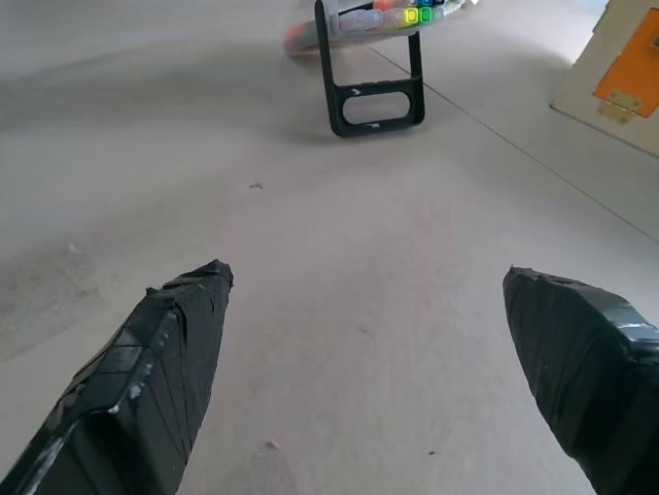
(1) Camera distance of pixel (x=193, y=325) in inches? A rough figure will do. Just the number.
Solution: 3
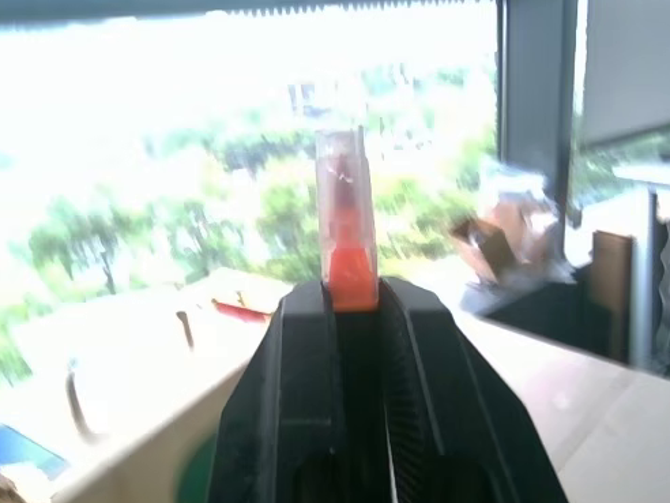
(2) Camera distance of the orange-capped pen at (x=345, y=231) in inches? A rough figure will do. Just the number.
Solution: 4
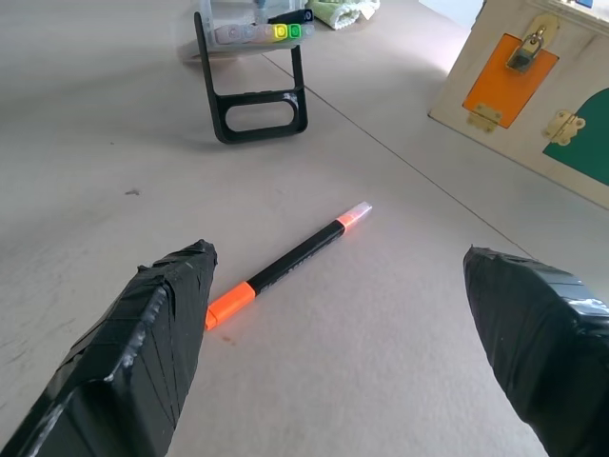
(3) Camera distance of pixel (x=72, y=311) in inches? A rough figure will do. Just the number.
Solution: 7
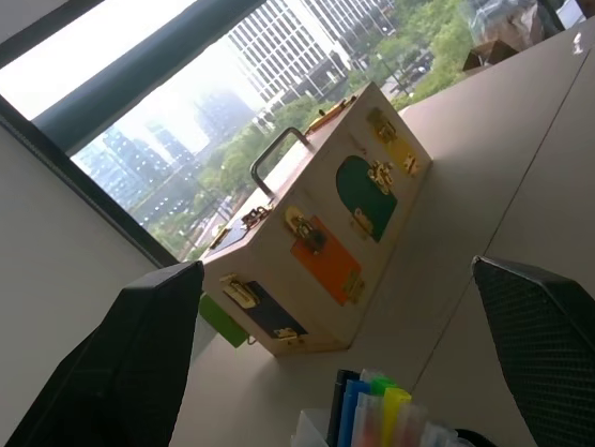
(4) Camera distance of the blue-ended pen at (x=351, y=410) in inches? A rough figure will do. Just the number.
Solution: 8
